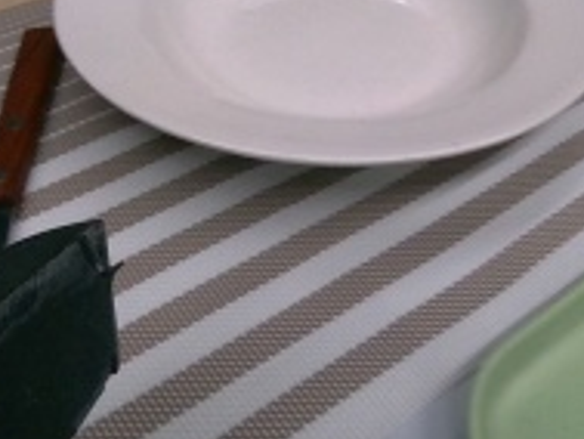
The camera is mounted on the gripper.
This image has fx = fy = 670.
Input: Please tell me the depth of the plate at (x=329, y=7) as seen from the camera. Give it in cm. No need to be exact. Digits only.
Output: 30
